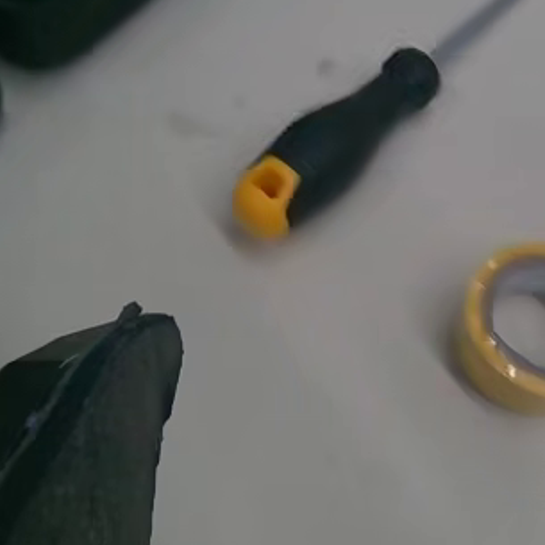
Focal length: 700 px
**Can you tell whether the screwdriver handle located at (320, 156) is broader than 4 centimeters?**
No

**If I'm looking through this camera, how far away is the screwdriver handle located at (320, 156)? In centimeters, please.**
19.9 centimeters

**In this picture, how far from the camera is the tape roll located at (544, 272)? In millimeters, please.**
204 millimeters

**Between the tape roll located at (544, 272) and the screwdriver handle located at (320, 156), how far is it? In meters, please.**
0.073 meters

